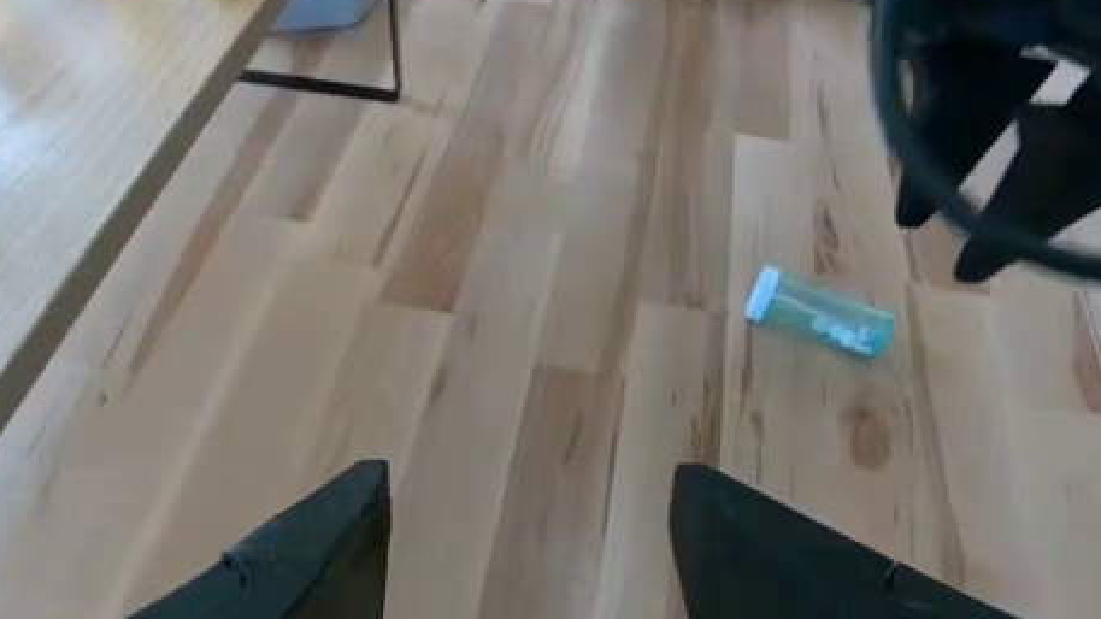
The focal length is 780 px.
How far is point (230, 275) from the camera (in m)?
0.399
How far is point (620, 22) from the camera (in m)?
0.532
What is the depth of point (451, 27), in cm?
52.9
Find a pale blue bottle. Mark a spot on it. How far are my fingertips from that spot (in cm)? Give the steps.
Where the fingertips would meet: at (547, 502), depth ≈ 11.0 cm
Pale blue bottle: at (798, 309), depth ≈ 36.7 cm
Ahead = object depth - fingertip depth = 36.7 - 11.0 = 25.7 cm
Right of the fingertips ≈ 14.2 cm
Down from the fingertips ≈ -4.5 cm
Straight-line distance = √(ahead² + right² + down²) = √(25.7² + 14.2² + (-4.5)²) = 29.7 cm
